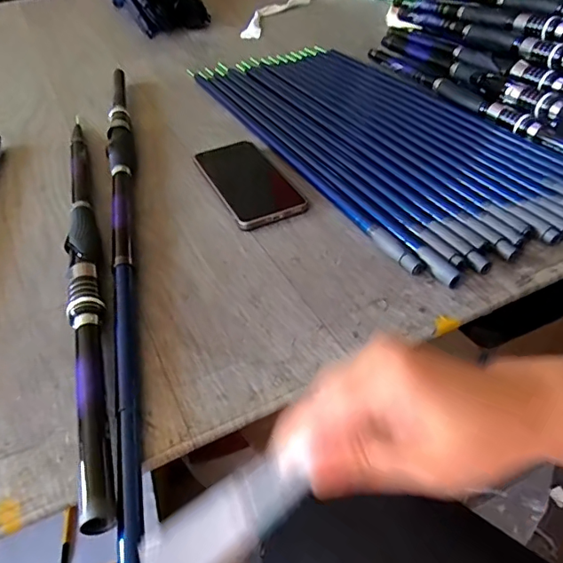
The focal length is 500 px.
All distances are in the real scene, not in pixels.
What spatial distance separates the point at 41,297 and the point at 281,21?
83.3cm

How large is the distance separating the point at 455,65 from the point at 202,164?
39.0 centimetres

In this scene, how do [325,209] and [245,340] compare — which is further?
[325,209]

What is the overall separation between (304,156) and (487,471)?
0.427m

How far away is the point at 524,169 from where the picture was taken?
1.717 feet

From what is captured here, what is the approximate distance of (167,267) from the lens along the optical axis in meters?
0.457

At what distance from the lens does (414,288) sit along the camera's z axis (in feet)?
1.351

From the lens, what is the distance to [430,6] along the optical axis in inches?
31.43

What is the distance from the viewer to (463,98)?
0.646 meters

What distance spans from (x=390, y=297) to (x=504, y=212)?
0.505 feet

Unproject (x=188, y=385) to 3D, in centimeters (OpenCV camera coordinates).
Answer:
(-6.6, 7.4, 35.5)

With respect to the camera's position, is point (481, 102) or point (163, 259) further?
point (481, 102)

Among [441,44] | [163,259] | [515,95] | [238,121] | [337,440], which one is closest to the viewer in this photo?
[337,440]

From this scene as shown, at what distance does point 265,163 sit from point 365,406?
1.289 ft

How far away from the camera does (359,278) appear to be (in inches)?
16.70

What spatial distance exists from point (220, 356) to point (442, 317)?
0.173 m

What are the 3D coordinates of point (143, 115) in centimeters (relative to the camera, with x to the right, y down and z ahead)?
(-20.0, -23.9, 72.0)

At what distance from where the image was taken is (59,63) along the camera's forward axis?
0.927 meters

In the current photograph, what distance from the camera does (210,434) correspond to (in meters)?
0.328

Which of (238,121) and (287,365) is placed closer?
(287,365)

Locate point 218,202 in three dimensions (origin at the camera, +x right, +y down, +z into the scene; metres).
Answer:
(-0.067, -0.084, 0.529)

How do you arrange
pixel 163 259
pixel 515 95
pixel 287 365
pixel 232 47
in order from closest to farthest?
pixel 287 365
pixel 163 259
pixel 515 95
pixel 232 47

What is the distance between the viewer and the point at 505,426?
0.221 meters
